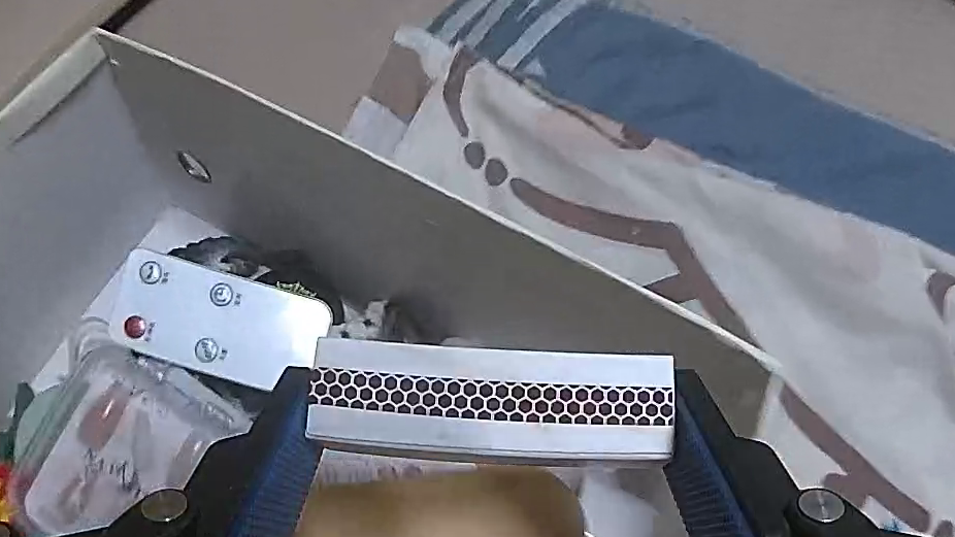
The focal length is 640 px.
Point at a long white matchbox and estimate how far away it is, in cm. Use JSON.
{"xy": [489, 399], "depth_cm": 10.6}
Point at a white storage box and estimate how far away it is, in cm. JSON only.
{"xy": [4, 201], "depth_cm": 18.9}
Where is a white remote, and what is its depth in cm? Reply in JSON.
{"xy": [226, 320], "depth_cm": 22.0}
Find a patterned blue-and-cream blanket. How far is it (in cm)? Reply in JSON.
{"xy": [901, 253], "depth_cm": 26.2}
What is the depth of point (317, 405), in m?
0.106
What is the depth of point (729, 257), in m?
0.263
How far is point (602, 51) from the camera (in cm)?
34.9
